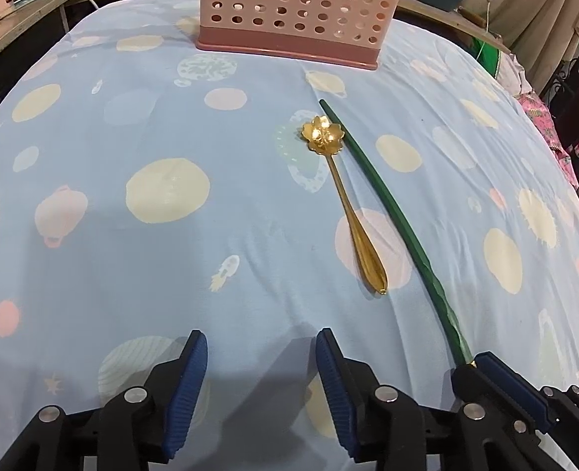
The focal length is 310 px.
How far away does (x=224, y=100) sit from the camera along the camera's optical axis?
20.2 centimetres

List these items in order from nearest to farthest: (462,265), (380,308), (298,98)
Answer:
(380,308) < (462,265) < (298,98)

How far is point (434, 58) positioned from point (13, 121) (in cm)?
50.8

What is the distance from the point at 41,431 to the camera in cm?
4.6

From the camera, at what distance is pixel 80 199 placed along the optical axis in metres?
0.14

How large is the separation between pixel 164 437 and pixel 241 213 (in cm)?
11.4

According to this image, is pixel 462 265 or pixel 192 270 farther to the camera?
pixel 462 265

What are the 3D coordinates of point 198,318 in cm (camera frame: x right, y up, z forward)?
(-3.9, -3.5, 12.4)

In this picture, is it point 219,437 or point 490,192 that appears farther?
point 490,192

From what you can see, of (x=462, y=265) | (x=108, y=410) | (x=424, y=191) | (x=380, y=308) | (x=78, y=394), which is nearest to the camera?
(x=108, y=410)

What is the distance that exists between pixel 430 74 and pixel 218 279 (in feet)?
1.13

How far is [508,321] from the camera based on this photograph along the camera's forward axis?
152 mm

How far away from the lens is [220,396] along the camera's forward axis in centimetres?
10.9

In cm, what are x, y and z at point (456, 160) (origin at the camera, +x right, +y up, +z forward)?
(13.6, 6.2, 21.7)

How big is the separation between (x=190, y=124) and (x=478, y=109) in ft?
1.04

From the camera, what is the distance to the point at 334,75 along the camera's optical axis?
0.810 feet

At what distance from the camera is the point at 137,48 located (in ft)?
0.76

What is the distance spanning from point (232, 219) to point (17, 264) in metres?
0.12

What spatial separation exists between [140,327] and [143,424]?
6.1cm

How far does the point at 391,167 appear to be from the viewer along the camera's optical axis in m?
0.19

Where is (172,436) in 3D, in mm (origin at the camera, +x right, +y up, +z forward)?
(-29, -52, 62)

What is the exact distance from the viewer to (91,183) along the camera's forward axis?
148 millimetres

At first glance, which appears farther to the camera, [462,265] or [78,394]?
[462,265]
